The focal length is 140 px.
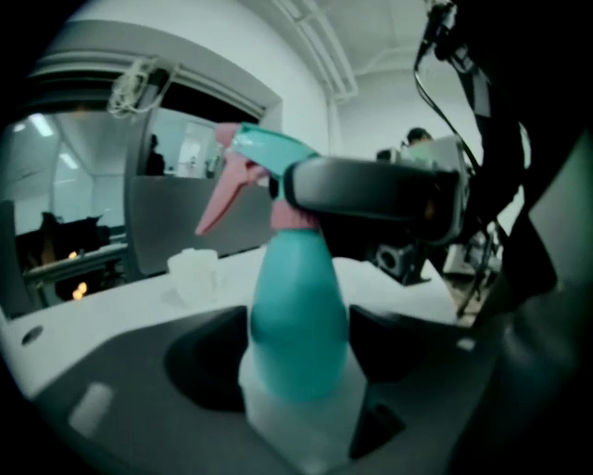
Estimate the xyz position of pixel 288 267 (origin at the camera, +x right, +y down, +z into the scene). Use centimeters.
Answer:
(-0.5, 1.5, 7.2)

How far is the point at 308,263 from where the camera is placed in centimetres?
7.2

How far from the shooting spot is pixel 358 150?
167.4 centimetres

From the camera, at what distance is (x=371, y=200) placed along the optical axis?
5.7 cm

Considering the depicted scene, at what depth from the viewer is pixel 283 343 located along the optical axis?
0.210 ft

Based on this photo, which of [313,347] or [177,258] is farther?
[177,258]

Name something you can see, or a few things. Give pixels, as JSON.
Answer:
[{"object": "teal spray bottle", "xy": [298, 316]}]

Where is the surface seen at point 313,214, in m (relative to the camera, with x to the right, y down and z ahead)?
(0.009, -0.013, 0.075)

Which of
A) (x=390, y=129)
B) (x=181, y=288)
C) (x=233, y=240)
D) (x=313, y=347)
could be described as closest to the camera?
(x=313, y=347)

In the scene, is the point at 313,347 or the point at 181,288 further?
the point at 181,288

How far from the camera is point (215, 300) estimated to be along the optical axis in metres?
0.20

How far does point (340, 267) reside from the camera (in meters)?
0.36

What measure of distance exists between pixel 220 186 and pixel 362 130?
231.0 centimetres

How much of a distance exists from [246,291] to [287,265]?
21.7 cm

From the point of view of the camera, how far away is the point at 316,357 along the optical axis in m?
0.06

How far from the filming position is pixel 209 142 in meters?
3.69

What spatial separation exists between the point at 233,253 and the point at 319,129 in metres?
1.66

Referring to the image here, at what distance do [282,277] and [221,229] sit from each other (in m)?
0.40
